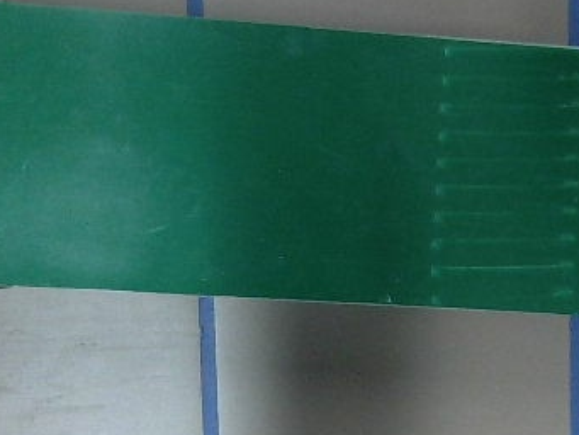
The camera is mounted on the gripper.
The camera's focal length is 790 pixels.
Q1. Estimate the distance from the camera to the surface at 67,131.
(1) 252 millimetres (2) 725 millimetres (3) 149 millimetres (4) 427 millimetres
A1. 4

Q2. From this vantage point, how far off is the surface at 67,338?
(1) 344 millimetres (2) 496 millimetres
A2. 2

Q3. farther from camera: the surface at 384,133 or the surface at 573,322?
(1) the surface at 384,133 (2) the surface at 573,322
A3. 2

